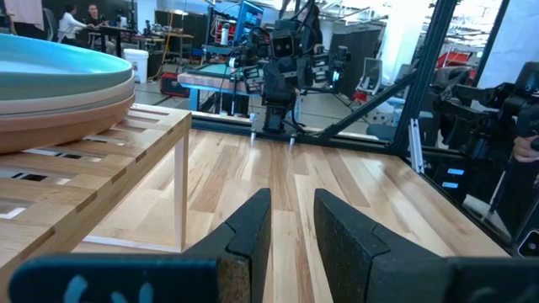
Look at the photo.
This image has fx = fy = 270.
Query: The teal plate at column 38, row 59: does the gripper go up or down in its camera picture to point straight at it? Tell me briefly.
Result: Nudge it up.
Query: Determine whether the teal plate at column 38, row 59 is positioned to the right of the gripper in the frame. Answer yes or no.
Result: No.
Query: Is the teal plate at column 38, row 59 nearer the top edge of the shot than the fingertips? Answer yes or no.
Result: Yes.
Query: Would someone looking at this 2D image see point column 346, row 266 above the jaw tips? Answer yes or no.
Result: No.
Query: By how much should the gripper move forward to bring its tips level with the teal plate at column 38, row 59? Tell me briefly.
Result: It's 16.5cm.
